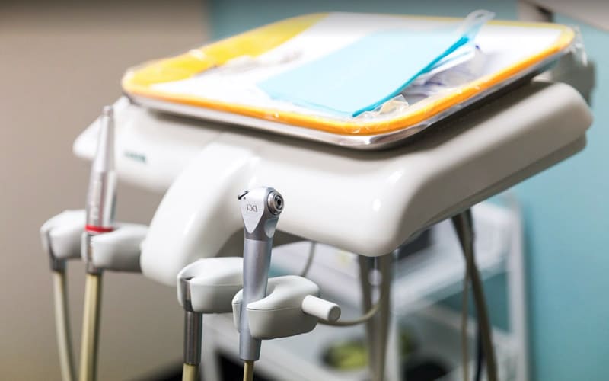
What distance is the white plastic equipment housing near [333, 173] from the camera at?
89.4 cm
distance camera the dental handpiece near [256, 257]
82.7 cm
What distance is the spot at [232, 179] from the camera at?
94.7 cm
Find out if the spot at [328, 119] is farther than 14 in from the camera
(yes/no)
Yes
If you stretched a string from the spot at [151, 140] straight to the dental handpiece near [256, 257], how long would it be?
29.2 cm
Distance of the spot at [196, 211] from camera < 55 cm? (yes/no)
No
